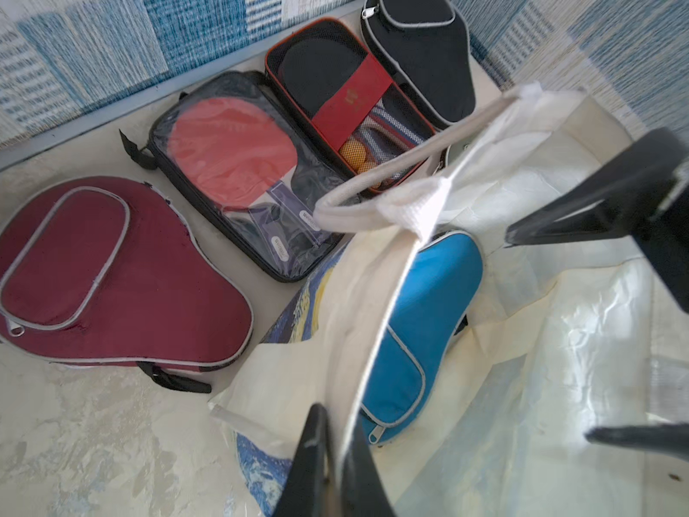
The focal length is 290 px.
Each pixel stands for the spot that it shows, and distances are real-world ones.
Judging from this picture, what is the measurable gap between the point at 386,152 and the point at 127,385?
43.0 centimetres

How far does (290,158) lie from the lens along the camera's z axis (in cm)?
39.7

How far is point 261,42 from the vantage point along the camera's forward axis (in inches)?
18.56

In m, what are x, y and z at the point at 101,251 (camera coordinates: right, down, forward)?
(-0.259, -0.007, 0.298)

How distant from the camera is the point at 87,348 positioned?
0.953 ft

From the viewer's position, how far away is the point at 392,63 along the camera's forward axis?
1.547 feet

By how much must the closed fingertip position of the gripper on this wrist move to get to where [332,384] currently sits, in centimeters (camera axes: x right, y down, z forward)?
(-0.1, -0.9, 0.0)

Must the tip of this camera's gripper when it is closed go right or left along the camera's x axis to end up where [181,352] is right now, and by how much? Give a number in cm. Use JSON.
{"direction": "left", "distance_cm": 17.5}

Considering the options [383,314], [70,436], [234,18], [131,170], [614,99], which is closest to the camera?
[383,314]

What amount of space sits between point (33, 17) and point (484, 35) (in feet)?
2.321

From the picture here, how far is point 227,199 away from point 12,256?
0.716 feet

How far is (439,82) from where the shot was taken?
0.482 m

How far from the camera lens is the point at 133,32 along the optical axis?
351 mm

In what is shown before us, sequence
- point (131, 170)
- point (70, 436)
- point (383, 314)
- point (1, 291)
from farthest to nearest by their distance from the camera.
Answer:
1. point (131, 170)
2. point (70, 436)
3. point (1, 291)
4. point (383, 314)

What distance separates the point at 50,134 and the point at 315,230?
0.355m

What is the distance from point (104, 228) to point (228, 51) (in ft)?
1.100

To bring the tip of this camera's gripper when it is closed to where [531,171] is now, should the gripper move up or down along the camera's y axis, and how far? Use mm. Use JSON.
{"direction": "up", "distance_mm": 106}

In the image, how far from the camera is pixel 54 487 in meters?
0.284

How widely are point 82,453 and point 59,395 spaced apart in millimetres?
62

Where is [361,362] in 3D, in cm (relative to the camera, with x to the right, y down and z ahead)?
(0.5, 3.0, 9.0)

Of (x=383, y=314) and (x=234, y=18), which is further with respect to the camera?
(x=234, y=18)

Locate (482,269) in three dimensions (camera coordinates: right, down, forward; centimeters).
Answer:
(17.2, 1.3, 37.1)

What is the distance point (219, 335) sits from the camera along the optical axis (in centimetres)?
32.2

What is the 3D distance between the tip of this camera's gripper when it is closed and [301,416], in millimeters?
25

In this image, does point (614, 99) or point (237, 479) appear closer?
point (237, 479)

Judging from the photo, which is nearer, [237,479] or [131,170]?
[237,479]

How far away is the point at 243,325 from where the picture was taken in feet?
1.079
